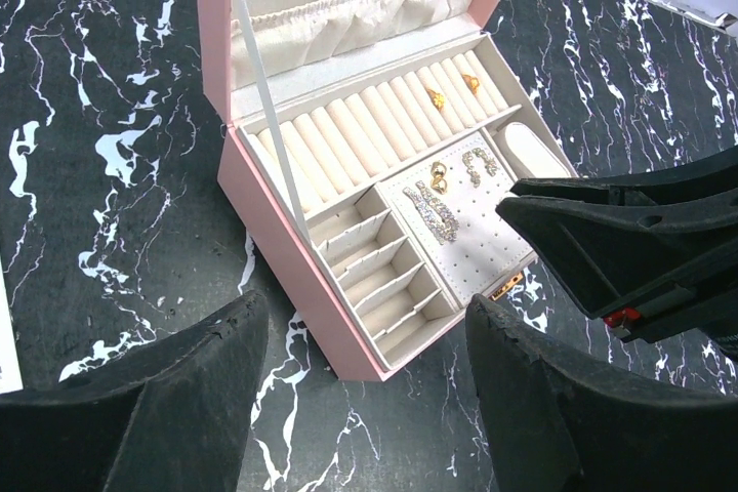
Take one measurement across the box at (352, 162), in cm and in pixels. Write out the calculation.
Actual size ≈ 24.0 cm
Endpoints: (239, 214), (520, 86)
Size in the image = √((520 - 239)² + (214 - 86)²) = 309 px
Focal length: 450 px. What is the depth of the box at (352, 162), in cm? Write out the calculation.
Distance from the camera = focal length × actual size / size in the image = 450 × 24.0 / 309 = 35.0 cm
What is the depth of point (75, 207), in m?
0.28
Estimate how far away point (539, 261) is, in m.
0.42
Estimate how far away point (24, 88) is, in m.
0.29
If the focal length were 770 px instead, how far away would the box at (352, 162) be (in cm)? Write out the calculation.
Distance from the camera = focal length × actual size / size in the image = 770 × 24.0 / 309 = 59.8 cm
